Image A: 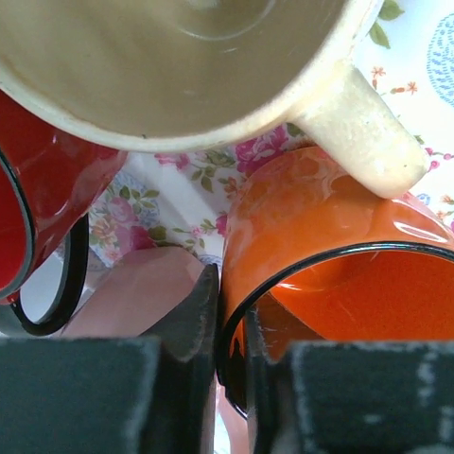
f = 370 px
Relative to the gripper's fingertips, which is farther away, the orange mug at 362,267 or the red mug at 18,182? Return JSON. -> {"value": "red mug"}
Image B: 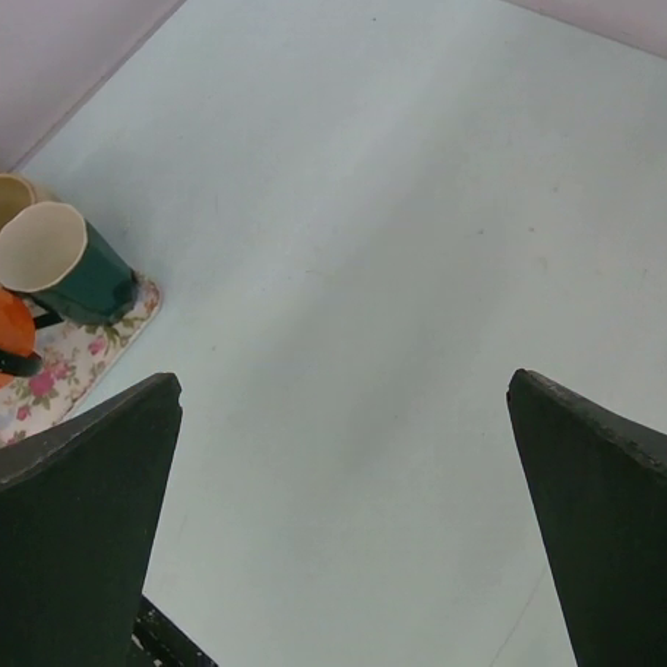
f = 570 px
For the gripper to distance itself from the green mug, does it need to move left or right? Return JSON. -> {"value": "right"}
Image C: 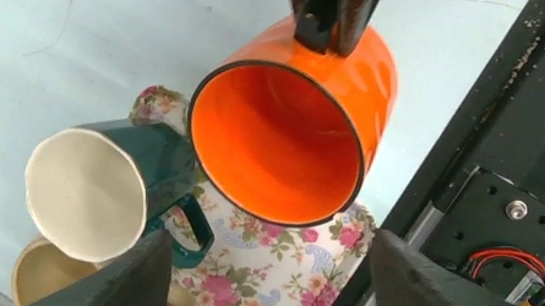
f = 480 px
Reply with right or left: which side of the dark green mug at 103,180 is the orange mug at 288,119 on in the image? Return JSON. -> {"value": "right"}
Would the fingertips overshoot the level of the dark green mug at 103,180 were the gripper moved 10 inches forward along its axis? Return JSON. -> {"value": true}
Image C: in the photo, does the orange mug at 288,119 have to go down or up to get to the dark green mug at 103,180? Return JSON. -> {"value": "down"}
